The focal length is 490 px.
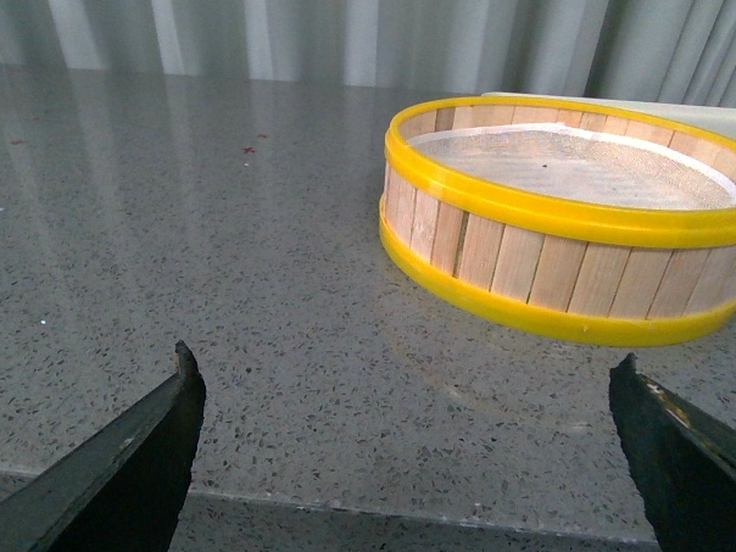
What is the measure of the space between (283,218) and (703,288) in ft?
0.798

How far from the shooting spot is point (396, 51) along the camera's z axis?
74.3 cm

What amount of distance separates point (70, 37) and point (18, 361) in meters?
0.746

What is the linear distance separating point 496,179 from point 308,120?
317mm

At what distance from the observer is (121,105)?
607 mm

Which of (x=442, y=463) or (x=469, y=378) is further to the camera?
(x=469, y=378)

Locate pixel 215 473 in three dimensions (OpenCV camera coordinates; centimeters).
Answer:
(-5.2, 6.7, 16.2)

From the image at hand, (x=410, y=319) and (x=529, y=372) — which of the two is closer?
(x=529, y=372)

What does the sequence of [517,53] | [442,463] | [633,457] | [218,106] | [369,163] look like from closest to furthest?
[633,457]
[442,463]
[369,163]
[218,106]
[517,53]

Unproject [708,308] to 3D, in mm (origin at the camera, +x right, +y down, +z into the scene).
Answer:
(162, 16, 231)

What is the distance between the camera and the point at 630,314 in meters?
0.224

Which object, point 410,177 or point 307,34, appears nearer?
point 410,177

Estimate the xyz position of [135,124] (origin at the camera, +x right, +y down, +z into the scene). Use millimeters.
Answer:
(-254, -165, 524)

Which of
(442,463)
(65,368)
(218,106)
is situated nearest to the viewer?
(442,463)

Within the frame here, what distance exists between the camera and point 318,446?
0.568 feet

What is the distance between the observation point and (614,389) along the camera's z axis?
0.099 meters

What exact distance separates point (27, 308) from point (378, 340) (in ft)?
0.563

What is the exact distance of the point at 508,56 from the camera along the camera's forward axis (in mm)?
735

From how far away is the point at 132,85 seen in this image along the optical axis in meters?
0.717

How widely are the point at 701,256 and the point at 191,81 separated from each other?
760 mm

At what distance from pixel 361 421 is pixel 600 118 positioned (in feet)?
1.042

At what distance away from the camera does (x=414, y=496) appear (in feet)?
0.519

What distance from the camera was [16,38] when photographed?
30.30 inches
